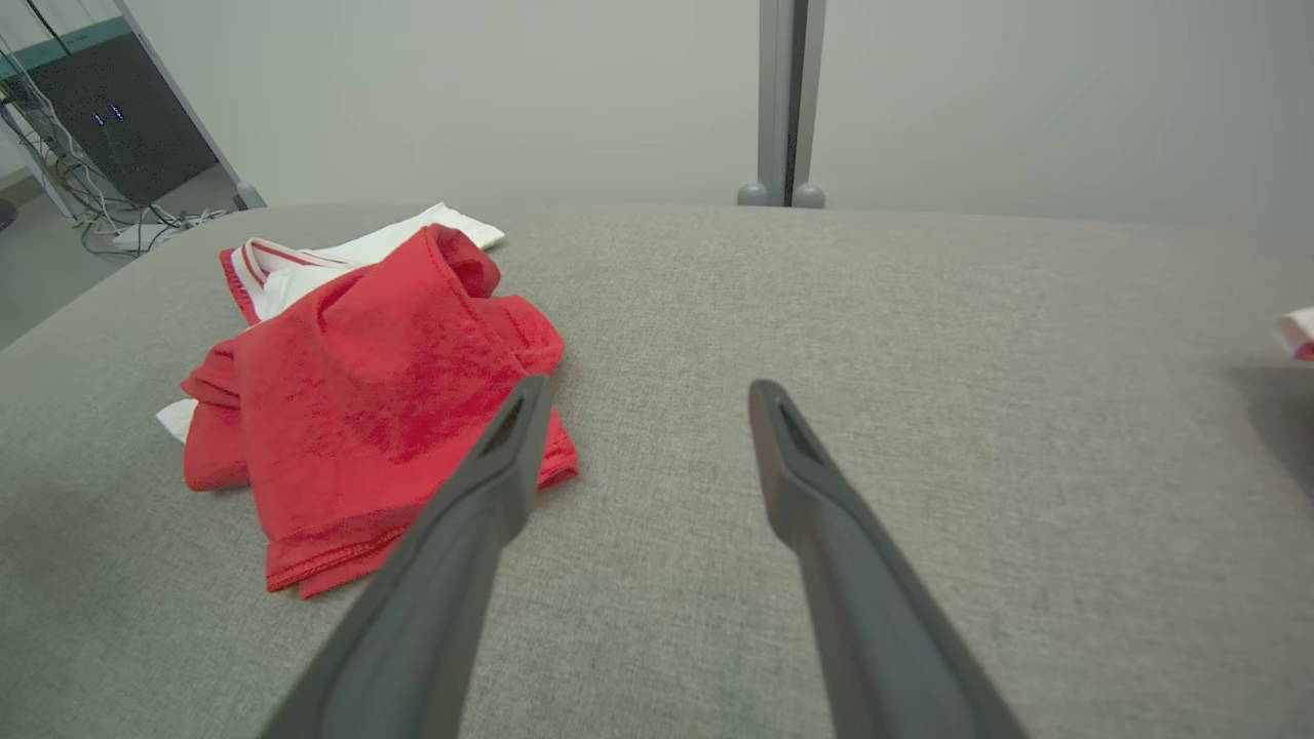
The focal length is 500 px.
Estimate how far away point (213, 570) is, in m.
0.198
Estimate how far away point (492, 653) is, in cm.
16.3
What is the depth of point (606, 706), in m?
0.150
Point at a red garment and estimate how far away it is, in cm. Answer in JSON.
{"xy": [353, 391], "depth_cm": 19.0}
